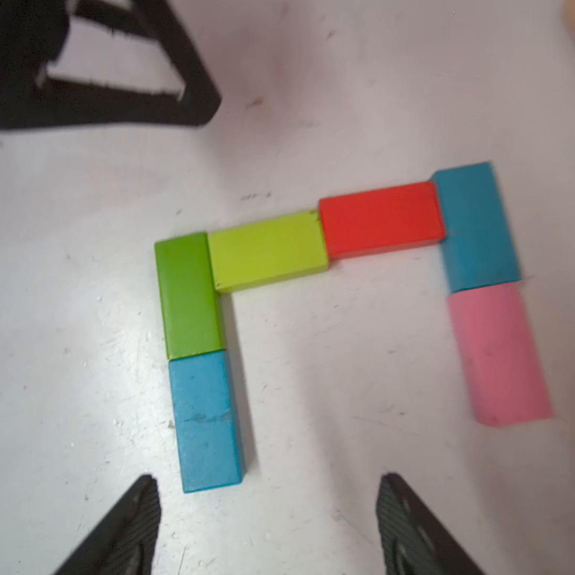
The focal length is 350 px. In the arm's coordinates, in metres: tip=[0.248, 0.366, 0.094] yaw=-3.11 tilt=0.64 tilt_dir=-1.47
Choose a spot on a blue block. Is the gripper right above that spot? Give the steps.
Blue block: at (200, 374)
Going straight down, the gripper lands at: (284, 430)
Error right in the picture ~ -0.041 m
Error up in the picture ~ 0.025 m
Picture right, in the arm's axes = (cos(yaw), sin(yaw)) = (cos(-3.11), sin(-3.11)) = (-1.000, -0.032)
Picture up, in the arm's axes = (-sin(yaw), cos(yaw)) = (0.032, -1.000)
Move = error right * picture right + error up * picture up = -0.041 * (-1.000, -0.032) + 0.025 * (0.032, -1.000) = (0.042, -0.024) m
New position = tip + move = (0.248, 0.366) + (0.042, -0.024) = (0.290, 0.342) m
Distance to move = sqrt(0.042**2 + (-0.024)**2) = 0.048 m
Lined up (within 0.02 m)? 0.048 >= 0.02, so no
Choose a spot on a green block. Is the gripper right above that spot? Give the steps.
Green block: at (266, 251)
Going straight down, the gripper lands at: (284, 430)
Error right in the picture ~ -0.009 m
Error up in the picture ~ 0.083 m
Picture right, in the arm's axes = (cos(yaw), sin(yaw)) = (cos(-3.11), sin(-3.11)) = (-1.000, -0.032)
Picture up, in the arm's axes = (-sin(yaw), cos(yaw)) = (0.032, -1.000)
Move = error right * picture right + error up * picture up = -0.009 * (-1.000, -0.032) + 0.083 * (0.032, -1.000) = (0.012, -0.083) m
New position = tip + move = (0.248, 0.366) + (0.012, -0.083) = (0.260, 0.283) m
Distance to move = sqrt(0.012**2 + (-0.083)**2) = 0.084 m
Lined up (within 0.02 m)? 0.084 >= 0.02, so no
